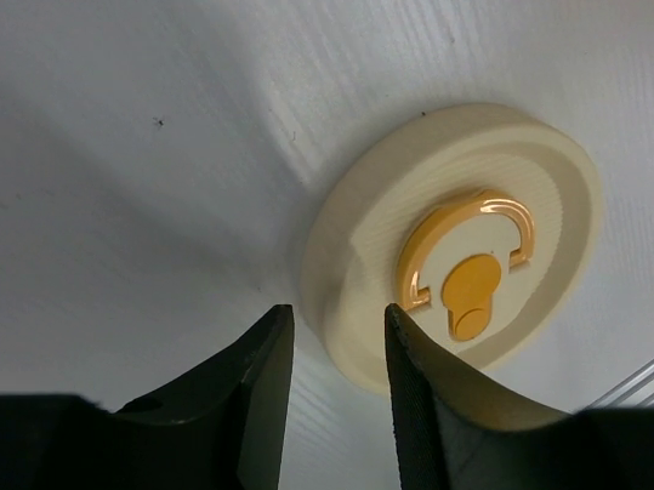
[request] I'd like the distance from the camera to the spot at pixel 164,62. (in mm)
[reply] 116 mm
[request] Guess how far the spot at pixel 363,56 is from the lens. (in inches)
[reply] 5.2 in
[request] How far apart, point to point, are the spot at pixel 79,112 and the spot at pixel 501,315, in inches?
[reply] 6.4 in
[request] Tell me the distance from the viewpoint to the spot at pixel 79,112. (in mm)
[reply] 115 mm
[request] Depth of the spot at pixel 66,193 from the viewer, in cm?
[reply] 12.3 cm
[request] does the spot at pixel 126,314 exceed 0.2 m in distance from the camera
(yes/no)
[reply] no
